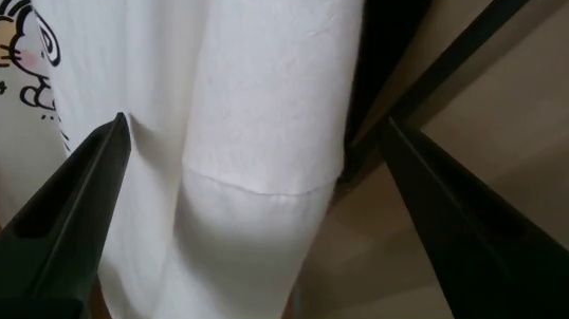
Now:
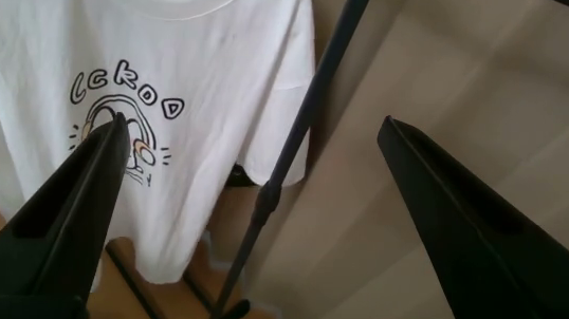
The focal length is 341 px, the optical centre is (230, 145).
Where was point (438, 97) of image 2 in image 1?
out of view
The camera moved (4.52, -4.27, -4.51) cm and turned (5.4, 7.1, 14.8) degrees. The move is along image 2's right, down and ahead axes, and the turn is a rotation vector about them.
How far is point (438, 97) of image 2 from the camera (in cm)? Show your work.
In image 1: out of view, so can't triangulate
Estimated depth ≈ 47.2 cm
